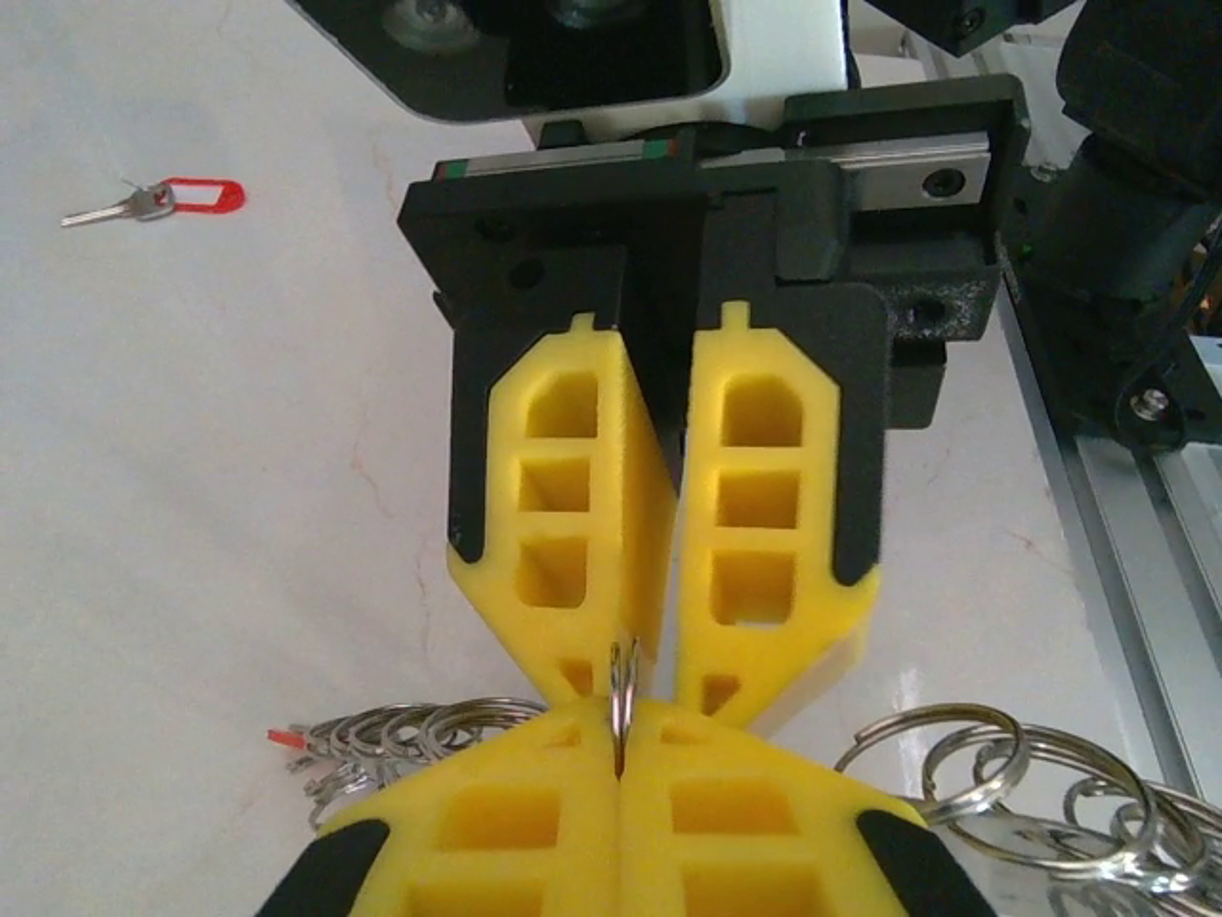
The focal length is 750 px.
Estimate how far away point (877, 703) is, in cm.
23.2
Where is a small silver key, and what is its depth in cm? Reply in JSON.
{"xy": [149, 201], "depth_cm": 38.1}
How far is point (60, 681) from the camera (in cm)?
22.5
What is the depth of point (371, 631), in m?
0.240
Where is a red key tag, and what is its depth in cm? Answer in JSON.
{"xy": [231, 195], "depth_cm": 38.8}
